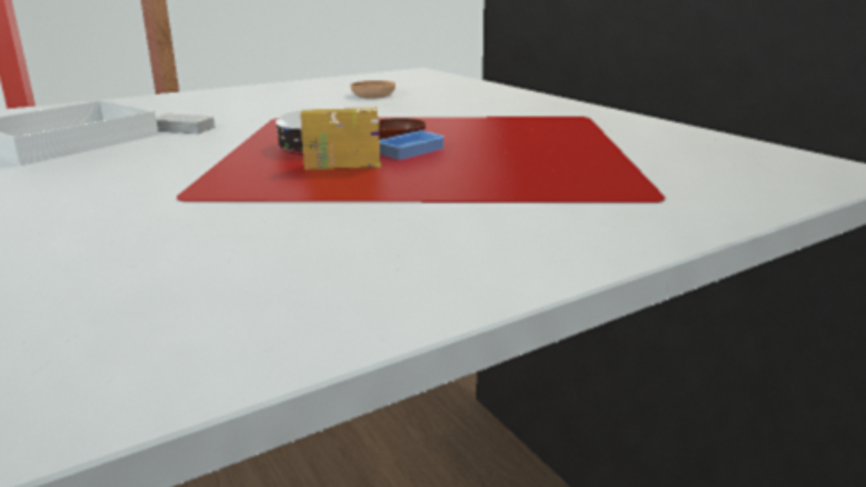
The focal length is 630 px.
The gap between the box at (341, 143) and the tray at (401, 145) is 21 mm.
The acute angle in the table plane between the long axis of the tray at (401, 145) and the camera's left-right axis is 44°.
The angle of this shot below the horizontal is 24°.
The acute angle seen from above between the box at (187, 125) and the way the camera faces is 73°.
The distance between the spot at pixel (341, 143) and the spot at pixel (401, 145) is 97 mm.
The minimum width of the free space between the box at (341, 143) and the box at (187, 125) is 221 mm.
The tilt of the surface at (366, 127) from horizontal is 90°.
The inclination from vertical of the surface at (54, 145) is 0°.
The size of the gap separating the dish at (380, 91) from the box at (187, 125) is 250 mm.
